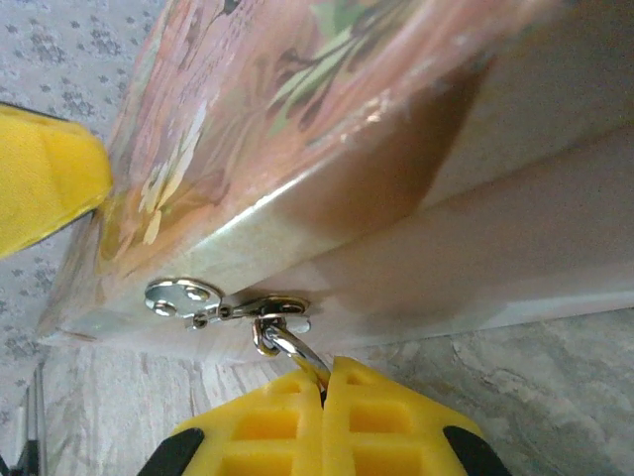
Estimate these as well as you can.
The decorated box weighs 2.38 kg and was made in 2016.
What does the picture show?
A yellow gripper holds a curved metal piece at the silver clasp of a pinkish box decorated with leaf-like artwork.

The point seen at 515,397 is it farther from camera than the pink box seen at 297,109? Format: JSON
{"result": true}

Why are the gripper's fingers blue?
The gripper's fingers are yellow, not blue.

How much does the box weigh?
2.38 kg

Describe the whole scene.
A glossy pinkish box with painted leaf-like designs fills much of the view, with a silver metal clasp on its side. Yellow gripper fingers at the bottom hold a curved metal piece by the clasp, and another yellow object shows at the left edge. A grey marbled surface and a pale floral-patterned surface are visible around the box.

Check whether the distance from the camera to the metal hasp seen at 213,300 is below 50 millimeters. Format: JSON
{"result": false}

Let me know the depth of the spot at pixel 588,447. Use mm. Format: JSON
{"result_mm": 82}

